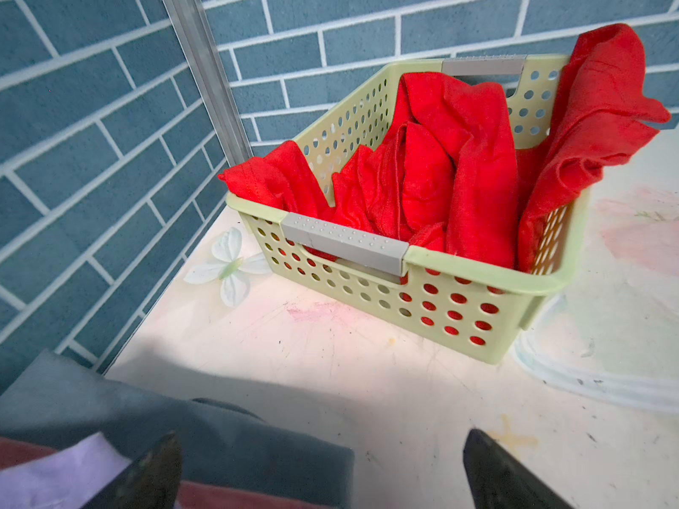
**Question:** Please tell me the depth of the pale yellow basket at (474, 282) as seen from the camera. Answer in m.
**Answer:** About 0.14 m

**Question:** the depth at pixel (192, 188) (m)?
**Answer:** About 0.39 m

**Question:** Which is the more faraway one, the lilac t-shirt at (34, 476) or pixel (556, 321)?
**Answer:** Pixel (556, 321)

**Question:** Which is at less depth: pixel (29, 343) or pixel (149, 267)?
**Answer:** Pixel (29, 343)

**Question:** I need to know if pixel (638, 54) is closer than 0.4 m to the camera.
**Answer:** Yes

